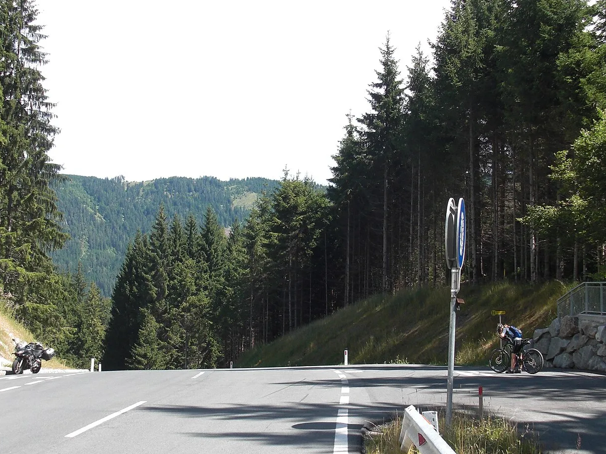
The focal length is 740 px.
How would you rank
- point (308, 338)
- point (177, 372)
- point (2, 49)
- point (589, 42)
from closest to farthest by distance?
point (177, 372) < point (589, 42) < point (2, 49) < point (308, 338)

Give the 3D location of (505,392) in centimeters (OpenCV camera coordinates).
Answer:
(417, 341, 1525)

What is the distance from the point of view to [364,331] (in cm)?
4514

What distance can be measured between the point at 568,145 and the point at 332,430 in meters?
24.7

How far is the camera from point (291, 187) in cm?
6737

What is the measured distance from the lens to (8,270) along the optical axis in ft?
134

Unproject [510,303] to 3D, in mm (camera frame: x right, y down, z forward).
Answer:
(9246, 3413, 33224)

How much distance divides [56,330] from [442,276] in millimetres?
28355

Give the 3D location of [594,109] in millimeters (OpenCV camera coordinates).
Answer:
(11322, -4546, 29253)

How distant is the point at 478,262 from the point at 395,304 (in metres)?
5.46

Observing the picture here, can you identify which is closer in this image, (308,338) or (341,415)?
(341,415)

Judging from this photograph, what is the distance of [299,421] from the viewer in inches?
433

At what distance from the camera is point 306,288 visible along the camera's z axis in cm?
7397

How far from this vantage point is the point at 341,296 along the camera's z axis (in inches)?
2800

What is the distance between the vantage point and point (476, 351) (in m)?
32.1

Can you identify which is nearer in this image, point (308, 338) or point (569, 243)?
point (569, 243)

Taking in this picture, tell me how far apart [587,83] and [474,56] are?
358 inches

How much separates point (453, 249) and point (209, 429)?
4.40 metres

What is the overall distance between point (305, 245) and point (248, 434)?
59.2m

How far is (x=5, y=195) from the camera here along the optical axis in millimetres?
40815

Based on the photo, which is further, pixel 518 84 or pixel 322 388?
pixel 518 84

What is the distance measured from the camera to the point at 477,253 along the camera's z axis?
42714 mm

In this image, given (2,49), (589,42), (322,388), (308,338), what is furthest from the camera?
(308,338)
